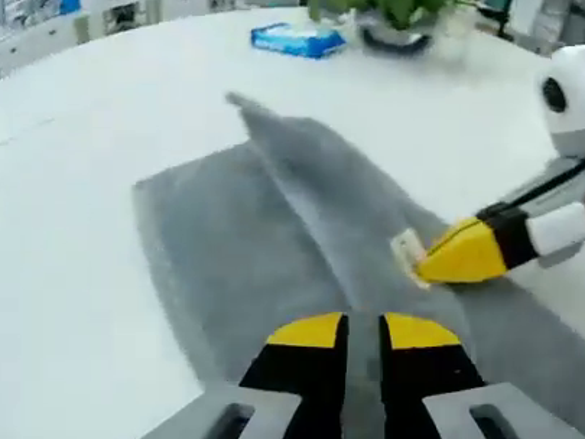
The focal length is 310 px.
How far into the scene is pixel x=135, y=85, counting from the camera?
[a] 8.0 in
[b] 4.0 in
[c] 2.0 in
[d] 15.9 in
[d]

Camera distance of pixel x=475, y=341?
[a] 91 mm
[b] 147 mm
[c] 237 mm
[b]

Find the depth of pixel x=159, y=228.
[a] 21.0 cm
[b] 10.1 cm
[a]

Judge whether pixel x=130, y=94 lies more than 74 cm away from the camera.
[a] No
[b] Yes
[a]

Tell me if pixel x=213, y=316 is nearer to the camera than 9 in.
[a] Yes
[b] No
[a]

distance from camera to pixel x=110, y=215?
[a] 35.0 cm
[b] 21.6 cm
[b]

